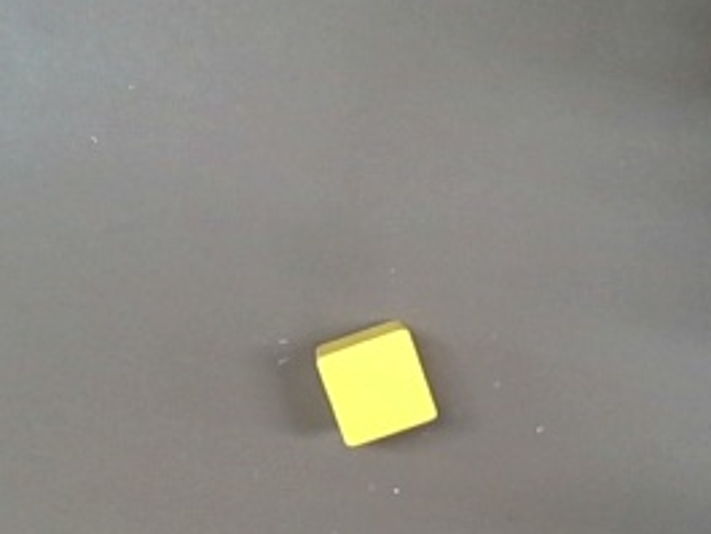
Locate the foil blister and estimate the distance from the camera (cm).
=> Not in frame.
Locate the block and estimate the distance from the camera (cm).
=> x=379, y=385, 52.7 cm
